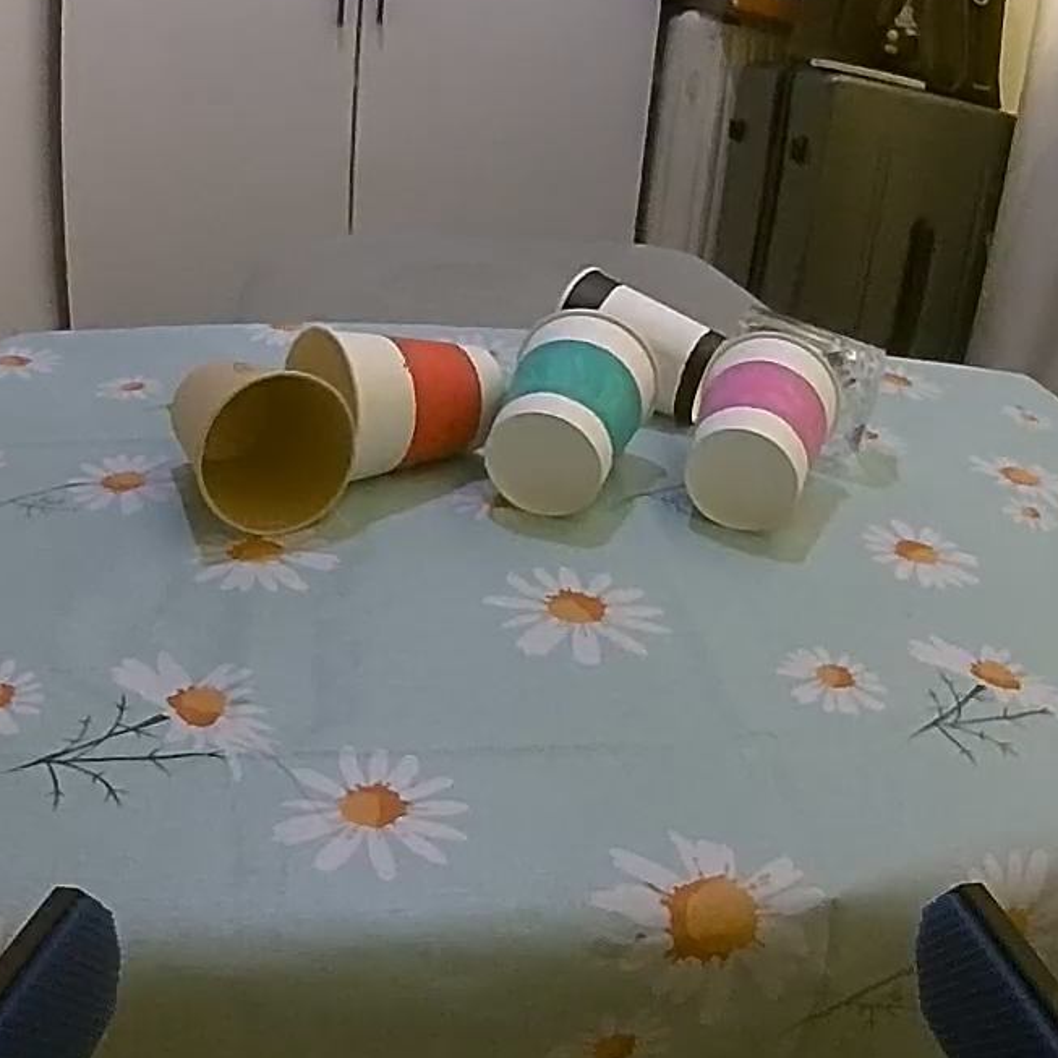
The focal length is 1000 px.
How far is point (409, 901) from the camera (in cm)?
26.1
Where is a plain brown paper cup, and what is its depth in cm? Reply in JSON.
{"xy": [277, 452], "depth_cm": 42.6}
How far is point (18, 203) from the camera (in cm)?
133.1
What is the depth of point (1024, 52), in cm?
116.7
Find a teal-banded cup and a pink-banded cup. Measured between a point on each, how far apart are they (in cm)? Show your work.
Teal-banded cup: pixel (564, 420), depth ≈ 42.0 cm
Pink-banded cup: pixel (763, 436), depth ≈ 42.7 cm
Difference in the image plane ≈ 8.8 cm
Depth difference = 42.7 - 42.0 = 0.7 cm
Distance = sqrt(difference in the image plane^2 + depth difference^2) = sqrt(8.8^2 + 0.7^2) = 8.8 cm
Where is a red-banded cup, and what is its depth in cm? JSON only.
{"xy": [415, 396], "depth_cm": 43.9}
